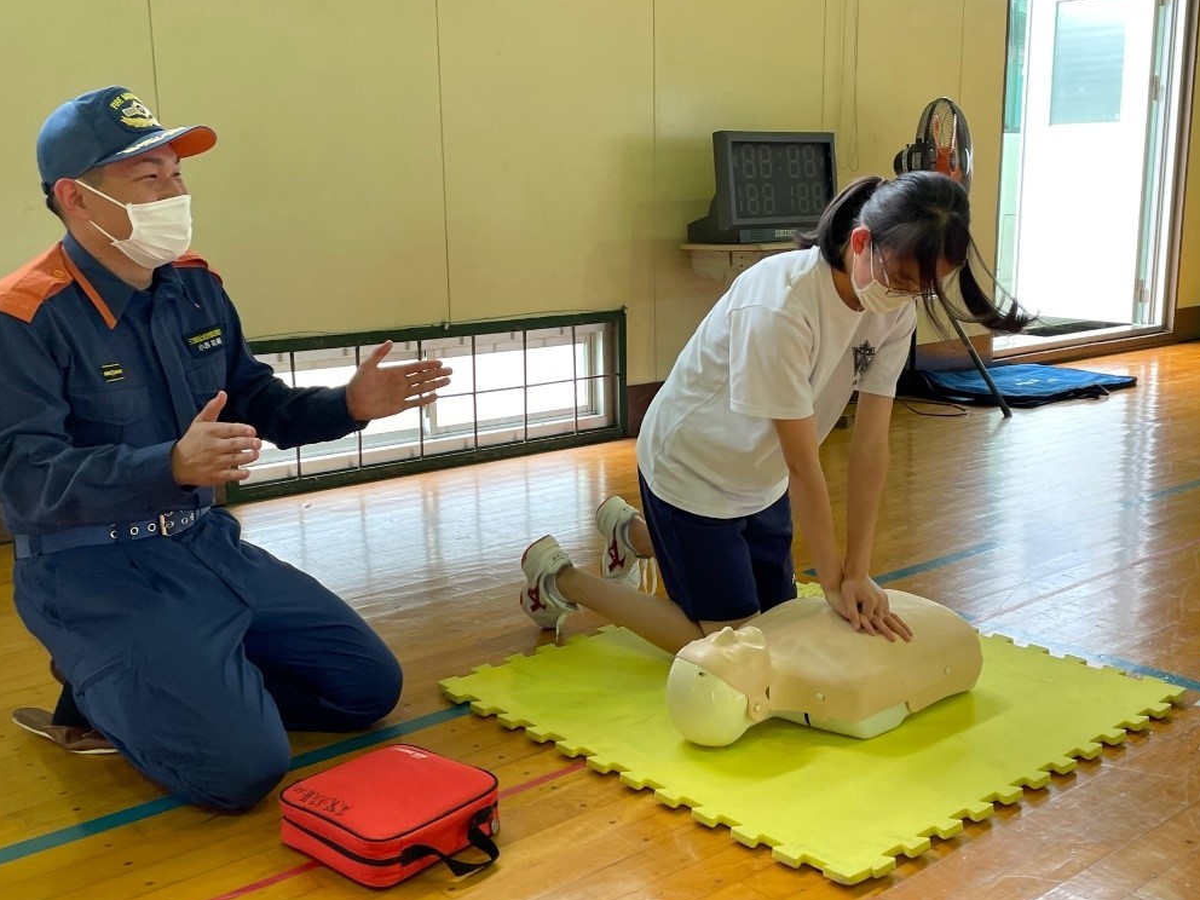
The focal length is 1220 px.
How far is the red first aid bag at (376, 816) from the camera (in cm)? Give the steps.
Endpoints: (281, 819), (497, 814)
Physical size ≈ 32.8 cm
Apparent size = √((497 − 281)² + (819 − 814)²) = 216 px
Depth = focal length × physical size ÷ apparent size = 1220 × 32.8 ÷ 216 = 185.3 cm
